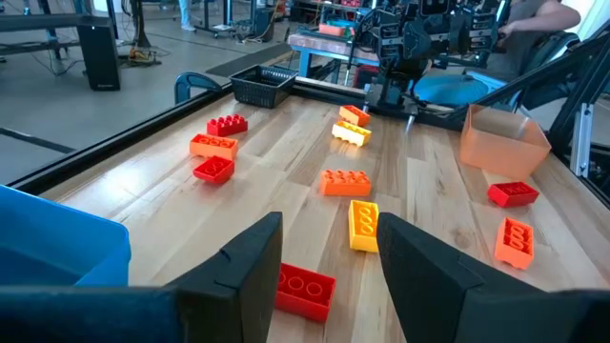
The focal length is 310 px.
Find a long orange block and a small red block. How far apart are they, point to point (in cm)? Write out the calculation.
Long orange block: at (516, 232), depth ≈ 36.4 cm
Small red block: at (214, 171), depth ≈ 39.2 cm
Gap in the image plane ≈ 37.3 cm
Depth gap = 39.2 - 36.4 = 2.8 cm
Total distance = sqrt(gap in the image plane^2 + depth gap^2) = sqrt(37.3^2 + 2.8^2) = 37.4 cm
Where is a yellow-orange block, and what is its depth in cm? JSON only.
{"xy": [363, 214], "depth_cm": 35.6}
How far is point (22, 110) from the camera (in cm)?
243.3
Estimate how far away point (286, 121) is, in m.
0.617
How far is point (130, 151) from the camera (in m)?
0.446
